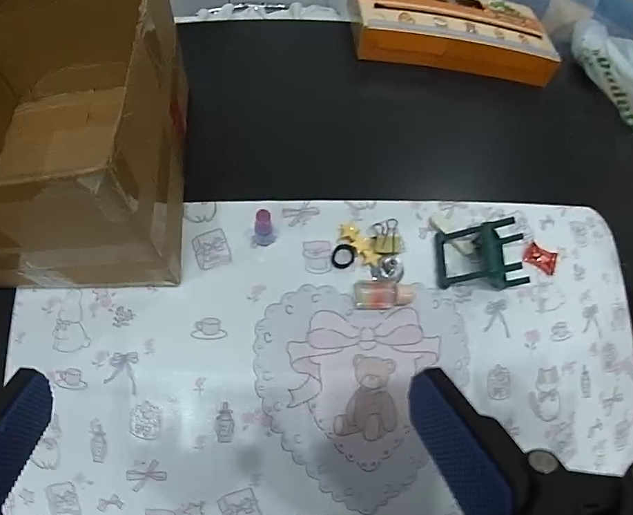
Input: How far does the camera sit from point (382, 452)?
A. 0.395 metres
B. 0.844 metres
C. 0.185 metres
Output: A
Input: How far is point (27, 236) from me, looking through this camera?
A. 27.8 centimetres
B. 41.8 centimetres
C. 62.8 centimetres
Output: A
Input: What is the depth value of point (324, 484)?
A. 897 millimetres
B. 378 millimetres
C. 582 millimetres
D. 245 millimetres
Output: B
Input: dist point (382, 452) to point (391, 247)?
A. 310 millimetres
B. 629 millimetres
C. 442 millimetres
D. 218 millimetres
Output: D
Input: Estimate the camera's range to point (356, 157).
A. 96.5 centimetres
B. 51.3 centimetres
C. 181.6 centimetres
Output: B
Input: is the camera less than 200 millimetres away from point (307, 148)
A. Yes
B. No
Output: B
